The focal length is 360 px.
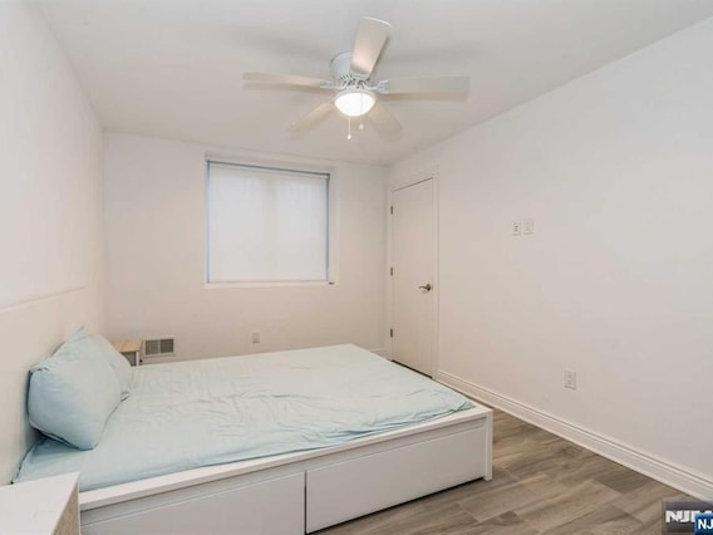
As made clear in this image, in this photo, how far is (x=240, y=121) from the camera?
2921mm

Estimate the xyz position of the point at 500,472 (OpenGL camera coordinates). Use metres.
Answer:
(0.79, -1.13, -2.04)

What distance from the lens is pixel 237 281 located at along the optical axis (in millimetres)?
3773

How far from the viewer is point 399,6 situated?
5.42 feet

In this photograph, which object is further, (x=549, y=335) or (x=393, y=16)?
(x=549, y=335)

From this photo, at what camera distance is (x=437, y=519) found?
5.45ft

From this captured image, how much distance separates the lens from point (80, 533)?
1.17 meters

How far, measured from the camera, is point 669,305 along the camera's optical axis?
1.98 metres

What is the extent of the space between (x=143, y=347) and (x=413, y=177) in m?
3.14

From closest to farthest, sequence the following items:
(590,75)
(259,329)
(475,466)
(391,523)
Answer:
1. (391,523)
2. (475,466)
3. (590,75)
4. (259,329)

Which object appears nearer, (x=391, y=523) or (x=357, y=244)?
(x=391, y=523)

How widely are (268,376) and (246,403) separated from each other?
1.46 feet

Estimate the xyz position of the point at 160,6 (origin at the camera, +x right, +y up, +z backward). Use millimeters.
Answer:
(-900, 1190, -1613)

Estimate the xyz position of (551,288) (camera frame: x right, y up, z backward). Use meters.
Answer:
(1.34, -0.14, -2.56)

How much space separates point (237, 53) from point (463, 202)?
217cm

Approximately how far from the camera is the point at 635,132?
2108 mm

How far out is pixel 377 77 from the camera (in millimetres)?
2239

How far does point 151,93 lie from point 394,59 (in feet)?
5.49

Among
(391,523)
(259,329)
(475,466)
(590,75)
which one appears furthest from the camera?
(259,329)

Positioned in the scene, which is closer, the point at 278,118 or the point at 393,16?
the point at 393,16

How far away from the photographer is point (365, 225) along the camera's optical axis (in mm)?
4268

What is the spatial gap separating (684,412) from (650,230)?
3.13ft

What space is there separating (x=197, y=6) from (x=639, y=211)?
251 cm
